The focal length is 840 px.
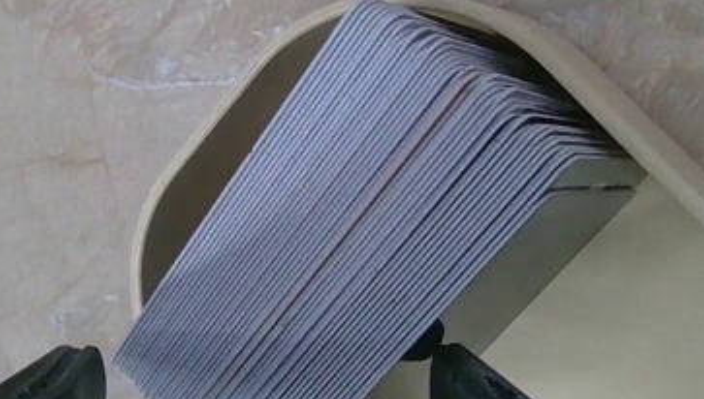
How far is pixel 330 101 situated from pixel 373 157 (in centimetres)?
1.1

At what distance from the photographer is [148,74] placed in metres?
0.207

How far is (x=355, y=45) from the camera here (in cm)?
12.6

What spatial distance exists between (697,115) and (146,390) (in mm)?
117

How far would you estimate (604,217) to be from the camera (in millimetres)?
165

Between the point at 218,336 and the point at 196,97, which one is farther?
the point at 196,97

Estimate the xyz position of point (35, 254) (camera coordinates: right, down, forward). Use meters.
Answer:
(-0.090, 0.016, 0.232)

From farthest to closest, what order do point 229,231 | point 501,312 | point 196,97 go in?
point 196,97, point 501,312, point 229,231

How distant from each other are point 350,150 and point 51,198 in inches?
5.06

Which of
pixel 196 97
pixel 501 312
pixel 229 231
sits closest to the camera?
pixel 229 231

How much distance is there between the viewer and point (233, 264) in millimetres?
140

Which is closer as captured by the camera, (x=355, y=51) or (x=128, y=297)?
(x=355, y=51)

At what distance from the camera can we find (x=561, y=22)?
0.169 metres

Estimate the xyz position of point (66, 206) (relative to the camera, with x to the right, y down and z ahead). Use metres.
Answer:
(-0.078, 0.002, 0.225)

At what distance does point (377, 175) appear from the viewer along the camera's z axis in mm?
127

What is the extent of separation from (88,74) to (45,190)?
0.036 meters

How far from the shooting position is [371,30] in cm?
12.4

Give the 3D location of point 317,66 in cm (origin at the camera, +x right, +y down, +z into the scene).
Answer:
(-0.6, -2.0, 12.9)

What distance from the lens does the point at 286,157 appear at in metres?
0.133

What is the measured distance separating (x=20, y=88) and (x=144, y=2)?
0.047 metres

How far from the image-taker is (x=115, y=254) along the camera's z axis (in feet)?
0.725

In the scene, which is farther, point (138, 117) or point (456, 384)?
point (138, 117)

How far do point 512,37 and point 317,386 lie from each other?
7.0 centimetres
